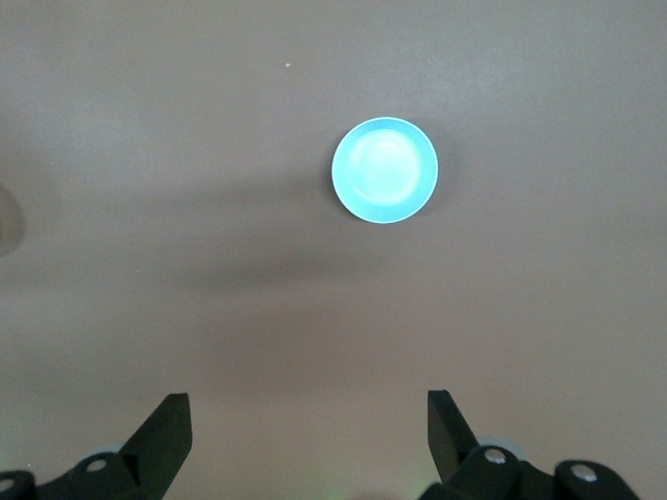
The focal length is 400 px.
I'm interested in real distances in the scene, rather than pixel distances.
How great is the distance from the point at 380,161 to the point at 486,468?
1.410 feet

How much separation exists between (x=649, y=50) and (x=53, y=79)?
70.6 cm

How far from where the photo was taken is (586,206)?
49.6 cm

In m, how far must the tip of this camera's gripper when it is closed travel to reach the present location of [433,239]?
0.394

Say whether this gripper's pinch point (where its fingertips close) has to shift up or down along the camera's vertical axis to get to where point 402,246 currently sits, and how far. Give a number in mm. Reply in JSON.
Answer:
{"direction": "up", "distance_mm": 67}

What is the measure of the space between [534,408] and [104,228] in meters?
0.665

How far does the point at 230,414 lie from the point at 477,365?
383 millimetres

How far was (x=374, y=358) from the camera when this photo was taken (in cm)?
58.1

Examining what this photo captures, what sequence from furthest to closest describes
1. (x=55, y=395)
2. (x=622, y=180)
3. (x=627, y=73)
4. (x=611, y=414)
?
(x=55, y=395) > (x=611, y=414) > (x=622, y=180) > (x=627, y=73)

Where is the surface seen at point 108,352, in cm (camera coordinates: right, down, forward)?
(-34.9, 15.5, 61.5)

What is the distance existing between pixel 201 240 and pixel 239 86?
0.205 meters

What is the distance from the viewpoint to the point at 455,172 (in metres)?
0.499

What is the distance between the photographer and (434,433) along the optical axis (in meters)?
0.140

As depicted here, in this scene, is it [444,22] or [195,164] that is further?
[195,164]

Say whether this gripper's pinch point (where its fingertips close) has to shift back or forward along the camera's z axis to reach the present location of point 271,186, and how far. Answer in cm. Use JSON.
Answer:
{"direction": "forward", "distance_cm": 35.8}

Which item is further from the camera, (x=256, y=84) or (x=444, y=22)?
(x=256, y=84)

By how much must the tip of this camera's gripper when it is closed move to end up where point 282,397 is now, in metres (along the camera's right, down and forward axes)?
(-0.070, 0.162, 0.448)

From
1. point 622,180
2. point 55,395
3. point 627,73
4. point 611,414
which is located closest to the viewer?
point 627,73

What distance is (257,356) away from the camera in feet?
1.954

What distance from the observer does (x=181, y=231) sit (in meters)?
0.549

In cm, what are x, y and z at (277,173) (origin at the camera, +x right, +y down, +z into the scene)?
(-7.5, -10.0, 51.6)

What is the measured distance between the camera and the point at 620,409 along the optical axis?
57.3 centimetres

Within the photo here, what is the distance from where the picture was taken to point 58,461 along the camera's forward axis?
68.9 centimetres

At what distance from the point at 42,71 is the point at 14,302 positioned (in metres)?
0.342

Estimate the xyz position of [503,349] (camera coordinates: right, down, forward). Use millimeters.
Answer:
(234, 137, 561)

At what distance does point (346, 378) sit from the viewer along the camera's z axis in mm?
594

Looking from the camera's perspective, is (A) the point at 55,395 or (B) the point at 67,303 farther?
(A) the point at 55,395
